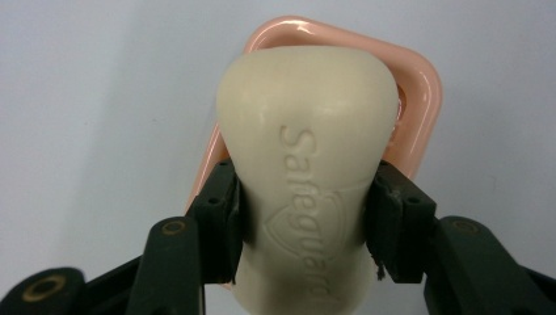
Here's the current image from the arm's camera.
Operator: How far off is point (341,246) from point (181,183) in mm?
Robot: Roughly 112mm
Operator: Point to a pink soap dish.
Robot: (420,84)
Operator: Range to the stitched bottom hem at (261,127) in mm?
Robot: I don't see any stitched bottom hem in this image.
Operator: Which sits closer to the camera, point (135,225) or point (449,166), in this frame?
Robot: Point (449,166)
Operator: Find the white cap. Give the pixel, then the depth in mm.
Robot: I don't see any white cap in this image.
